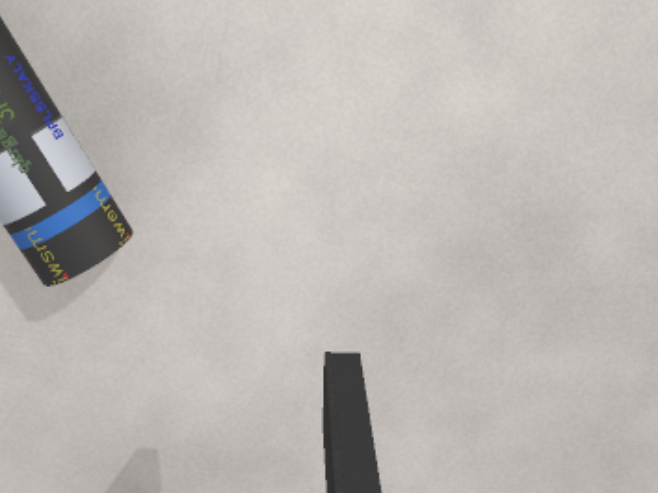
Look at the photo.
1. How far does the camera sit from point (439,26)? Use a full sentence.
Measured from the camera, point (439,26) is 0.16 m away.
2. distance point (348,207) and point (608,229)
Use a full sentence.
Measured point to point, point (348,207) and point (608,229) are 0.06 m apart.
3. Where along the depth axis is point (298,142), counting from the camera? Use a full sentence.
The camera is separated from point (298,142) by 0.17 m.
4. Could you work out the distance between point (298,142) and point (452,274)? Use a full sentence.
The 3D distance between point (298,142) and point (452,274) comes to 0.05 m.
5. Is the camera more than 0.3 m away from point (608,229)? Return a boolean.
false
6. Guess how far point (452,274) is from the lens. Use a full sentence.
Point (452,274) appears at a camera distance of 0.18 m.
